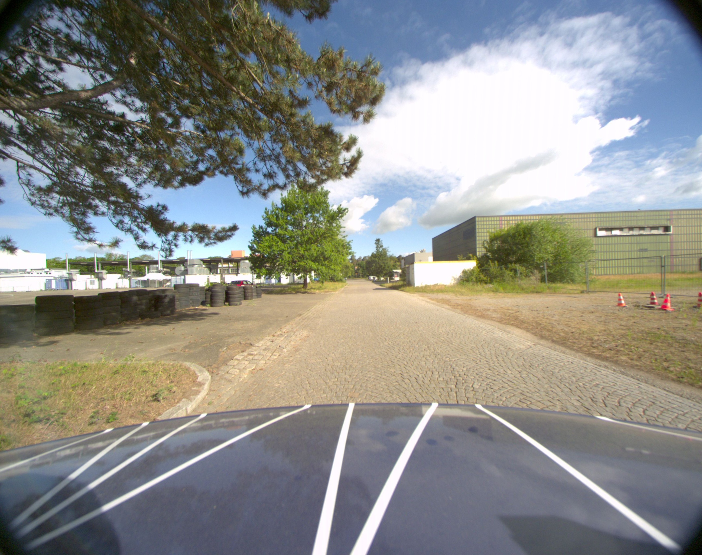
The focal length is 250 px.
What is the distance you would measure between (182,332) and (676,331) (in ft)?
43.5

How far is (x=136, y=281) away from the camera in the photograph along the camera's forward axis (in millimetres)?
59626

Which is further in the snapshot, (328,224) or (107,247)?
(328,224)

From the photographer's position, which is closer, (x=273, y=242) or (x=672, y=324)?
(x=672, y=324)

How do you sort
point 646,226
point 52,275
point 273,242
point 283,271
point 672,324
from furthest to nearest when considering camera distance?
point 52,275, point 646,226, point 283,271, point 273,242, point 672,324

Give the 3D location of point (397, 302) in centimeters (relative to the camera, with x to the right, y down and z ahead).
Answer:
(256, 127, 1391)

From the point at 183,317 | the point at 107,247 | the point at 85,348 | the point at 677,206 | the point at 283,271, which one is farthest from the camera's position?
the point at 677,206

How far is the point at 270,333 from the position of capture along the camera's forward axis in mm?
7260

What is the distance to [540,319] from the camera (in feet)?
26.0

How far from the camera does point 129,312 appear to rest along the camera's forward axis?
30.9 feet

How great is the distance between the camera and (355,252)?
25.8m

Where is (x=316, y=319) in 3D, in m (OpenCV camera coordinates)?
(-1.45, 1.57, 9.86)

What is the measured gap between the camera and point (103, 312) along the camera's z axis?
8.58 m

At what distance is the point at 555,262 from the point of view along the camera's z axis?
82.0 ft

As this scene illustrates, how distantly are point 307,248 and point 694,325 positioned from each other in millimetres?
23823

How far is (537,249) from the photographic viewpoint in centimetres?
2265

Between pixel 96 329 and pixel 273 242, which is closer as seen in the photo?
pixel 96 329

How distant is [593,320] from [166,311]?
50.8ft

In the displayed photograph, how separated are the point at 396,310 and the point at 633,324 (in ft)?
23.4

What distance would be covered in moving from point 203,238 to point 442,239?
52814mm

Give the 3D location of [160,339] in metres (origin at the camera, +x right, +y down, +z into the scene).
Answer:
(-5.41, 1.66, 6.95)

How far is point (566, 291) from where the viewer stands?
15643 millimetres

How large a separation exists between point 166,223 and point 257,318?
466 cm
